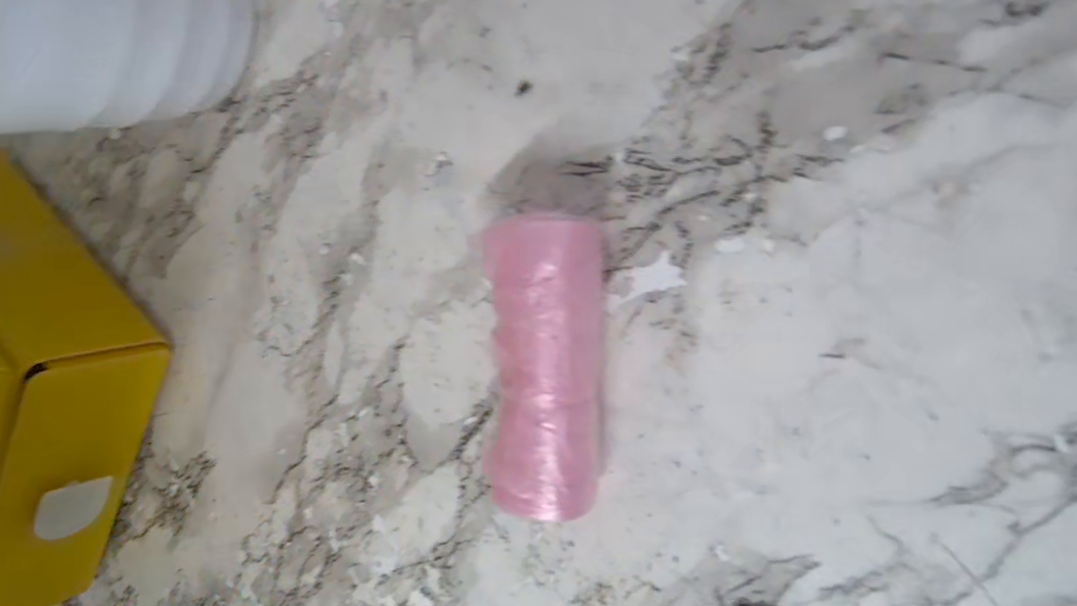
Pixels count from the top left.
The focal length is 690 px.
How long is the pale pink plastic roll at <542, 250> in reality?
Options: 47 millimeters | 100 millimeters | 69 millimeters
100 millimeters

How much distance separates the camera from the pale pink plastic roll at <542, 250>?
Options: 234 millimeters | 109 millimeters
234 millimeters

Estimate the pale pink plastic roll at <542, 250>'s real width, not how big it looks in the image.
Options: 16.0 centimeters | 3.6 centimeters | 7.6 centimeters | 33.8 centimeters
3.6 centimeters

